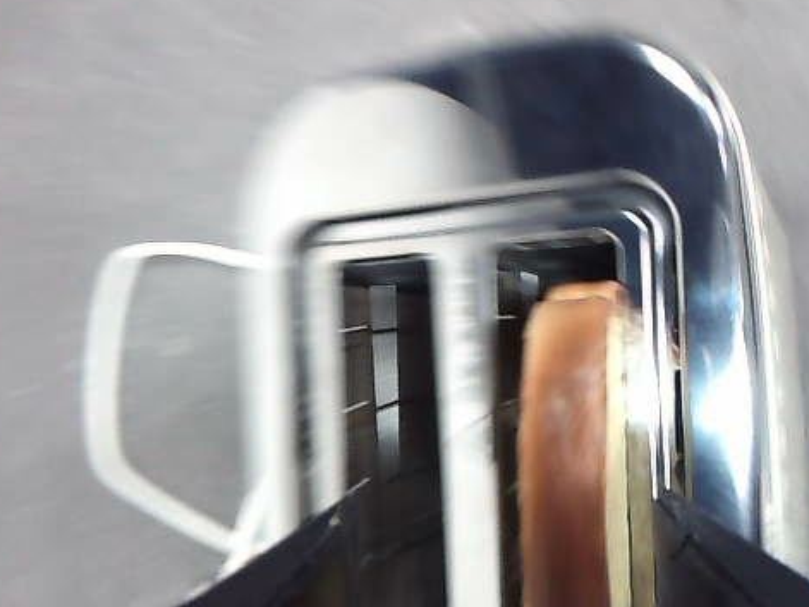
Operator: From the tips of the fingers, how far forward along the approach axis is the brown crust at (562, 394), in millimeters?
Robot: 51 millimeters
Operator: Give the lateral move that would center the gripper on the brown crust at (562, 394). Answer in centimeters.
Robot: 1.1 centimeters right
